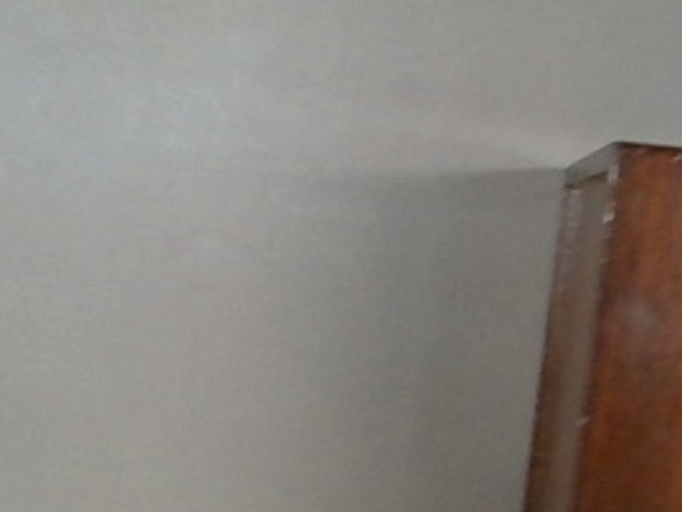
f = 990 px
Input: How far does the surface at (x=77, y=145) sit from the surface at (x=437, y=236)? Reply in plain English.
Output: 23.7 cm or so.
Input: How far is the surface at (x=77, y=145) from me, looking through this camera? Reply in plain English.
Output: Approximately 63.9 cm.
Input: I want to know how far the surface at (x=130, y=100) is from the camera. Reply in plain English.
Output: The depth is 63.2 cm.
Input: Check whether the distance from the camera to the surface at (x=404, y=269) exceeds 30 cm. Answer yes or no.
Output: yes
